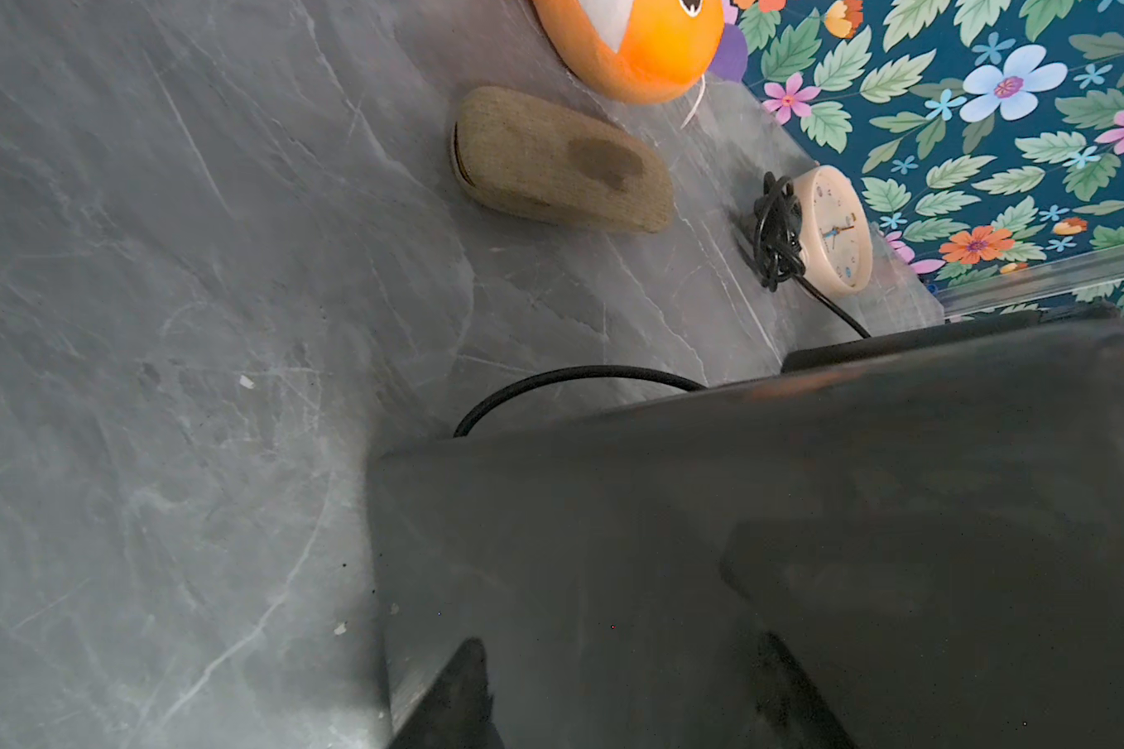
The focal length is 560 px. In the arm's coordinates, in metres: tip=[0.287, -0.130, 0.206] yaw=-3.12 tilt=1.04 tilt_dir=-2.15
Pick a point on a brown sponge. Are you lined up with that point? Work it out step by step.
Brown sponge: pixel (544, 164)
Where the gripper would land if it went straight down: (305, 595)
Error right in the picture ≈ 0.073 m
Error up in the picture ≈ 0.207 m
Picture right, in the arm's axes = (cos(yaw), sin(yaw)) = (cos(-3.12), sin(-3.12)) = (-1.000, -0.022)
Picture up, in the arm's axes = (-sin(yaw), cos(yaw)) = (0.022, -1.000)
Move = error right · picture right + error up · picture up = 0.073 · (-1.000, -0.022) + 0.207 · (0.022, -1.000) = (-0.068, -0.209) m
New position = tip + move = (0.287, -0.130) + (-0.068, -0.209) = (0.219, -0.339) m
Length of the move = √((-0.068)² + (-0.209)²) = 0.220 m
Lined up (within 0.02 m)? 0.220 ≥ 0.02, so no
